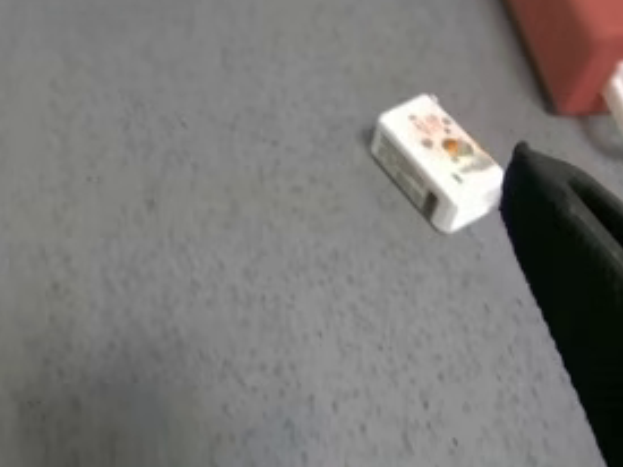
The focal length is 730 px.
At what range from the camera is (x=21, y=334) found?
0.423m

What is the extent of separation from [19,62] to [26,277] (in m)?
0.195

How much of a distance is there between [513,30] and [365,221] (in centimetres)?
21.8

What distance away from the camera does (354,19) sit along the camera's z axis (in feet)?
1.939

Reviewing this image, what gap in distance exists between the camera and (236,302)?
1.475 ft

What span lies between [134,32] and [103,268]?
0.705ft

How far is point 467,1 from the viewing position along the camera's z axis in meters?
0.611

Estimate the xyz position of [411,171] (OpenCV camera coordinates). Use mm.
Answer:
(60, -40, 483)

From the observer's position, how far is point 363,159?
1.696ft

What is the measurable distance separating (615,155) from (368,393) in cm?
24.8

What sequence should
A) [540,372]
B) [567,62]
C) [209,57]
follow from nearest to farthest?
[540,372] → [567,62] → [209,57]

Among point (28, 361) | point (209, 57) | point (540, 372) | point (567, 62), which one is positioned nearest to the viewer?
point (28, 361)

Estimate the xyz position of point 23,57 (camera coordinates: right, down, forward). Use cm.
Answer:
(-22.5, -13.8, 54.2)

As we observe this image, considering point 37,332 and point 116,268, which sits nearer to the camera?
point 37,332

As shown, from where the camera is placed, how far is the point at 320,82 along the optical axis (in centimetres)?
55.2

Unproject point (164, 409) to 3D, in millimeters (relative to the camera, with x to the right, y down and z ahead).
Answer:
(-84, 99, 410)

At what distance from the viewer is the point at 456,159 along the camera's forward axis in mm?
471

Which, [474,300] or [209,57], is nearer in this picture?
[474,300]

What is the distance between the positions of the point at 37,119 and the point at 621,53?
39.3 centimetres

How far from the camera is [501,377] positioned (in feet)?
1.457

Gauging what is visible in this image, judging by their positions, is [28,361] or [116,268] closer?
[28,361]

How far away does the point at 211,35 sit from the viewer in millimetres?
569

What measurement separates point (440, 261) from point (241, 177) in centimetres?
14.0
